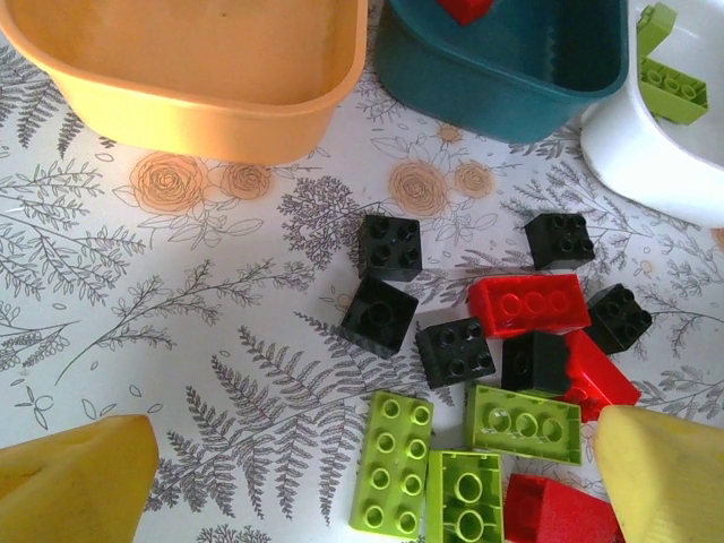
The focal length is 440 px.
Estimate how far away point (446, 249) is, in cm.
27.2
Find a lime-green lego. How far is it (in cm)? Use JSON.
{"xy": [393, 468], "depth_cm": 20.9}
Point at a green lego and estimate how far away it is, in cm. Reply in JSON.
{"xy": [464, 508], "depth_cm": 20.4}
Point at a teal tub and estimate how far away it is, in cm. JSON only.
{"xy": [509, 76], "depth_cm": 24.3}
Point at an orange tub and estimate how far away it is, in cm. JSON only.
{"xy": [224, 79], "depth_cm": 26.9}
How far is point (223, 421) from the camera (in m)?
0.21
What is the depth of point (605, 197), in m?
0.32
